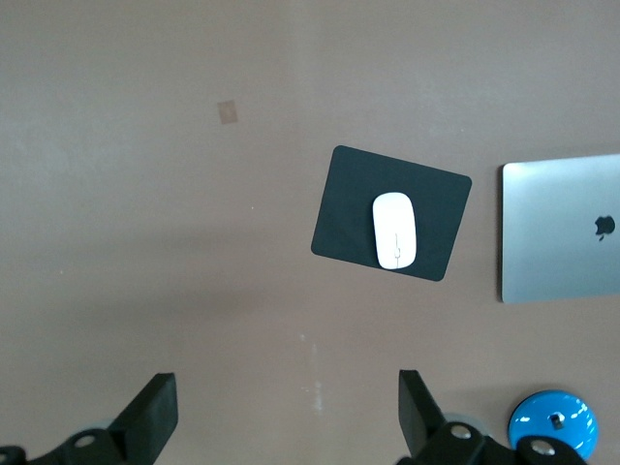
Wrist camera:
<question>Need depth of the spot at <450, 426> from the camera.
1) 53 mm 2) 107 mm 3) 13 mm 4) 27 mm</question>
<answer>2</answer>
<question>Distance of the spot at <432, 75> relative to the spot at <108, 310>?
1) 590 mm 2) 2140 mm 3) 1124 mm</question>
<answer>1</answer>
<question>Quick one: depth of the spot at <432, 75>?
1) 1099 mm 2) 517 mm</question>
<answer>2</answer>
<question>Let me know the depth of the spot at <108, 310>.
1) 208 mm 2) 125 mm 3) 345 mm 4) 574 mm</question>
<answer>4</answer>
<question>distance from the spot at <480, 153> to the spot at <450, 426>?
1) 244 mm 2) 505 mm</question>
<answer>2</answer>
<question>What depth does the camera see the spot at <524, 143> at?
1) 778 mm 2) 534 mm</question>
<answer>2</answer>
<question>At what distance from the camera does the spot at <480, 153> appear?
1) 537 mm 2) 253 mm 3) 1140 mm 4) 2420 mm</question>
<answer>1</answer>
